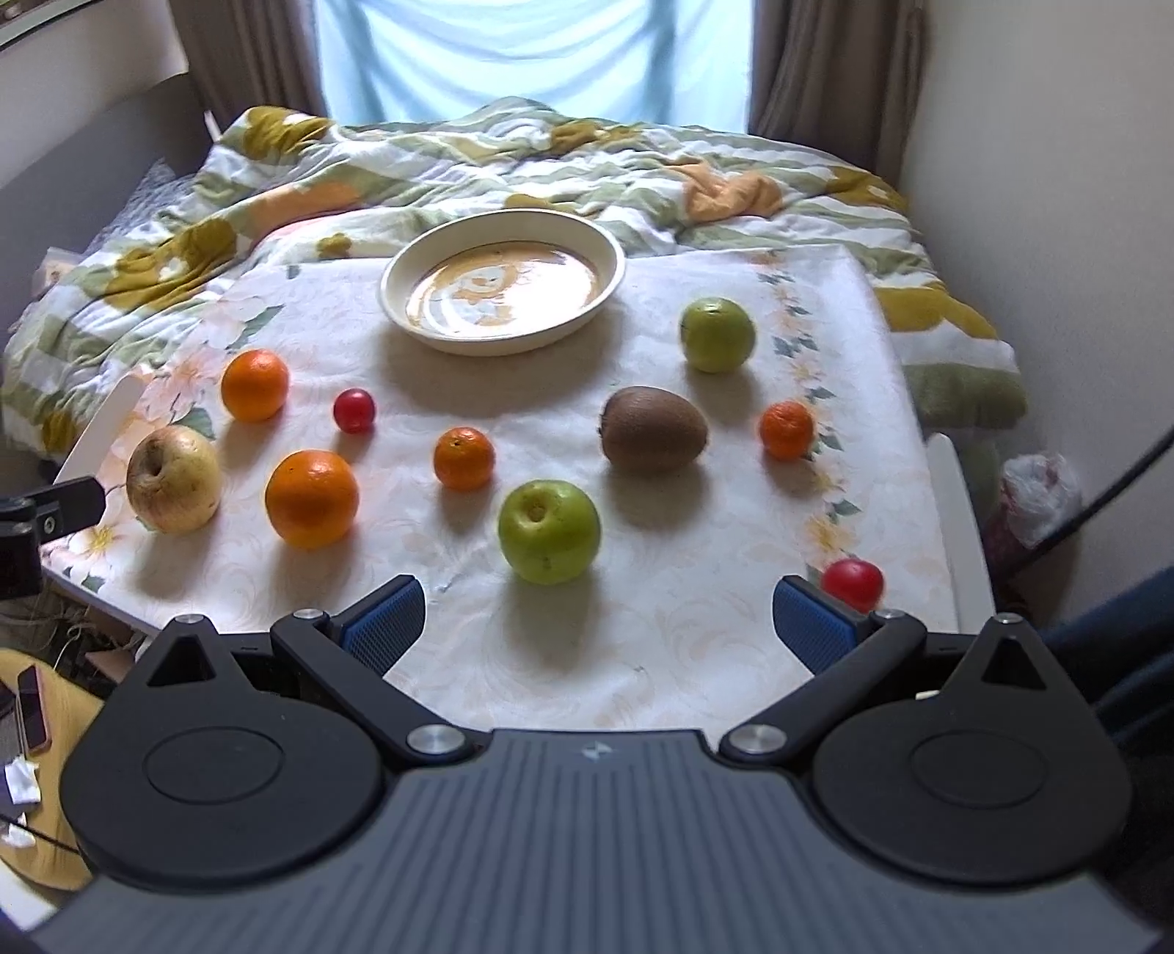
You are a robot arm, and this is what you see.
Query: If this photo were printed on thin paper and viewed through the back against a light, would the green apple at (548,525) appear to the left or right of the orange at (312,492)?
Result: left
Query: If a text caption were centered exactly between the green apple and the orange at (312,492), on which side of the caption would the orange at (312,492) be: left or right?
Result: left
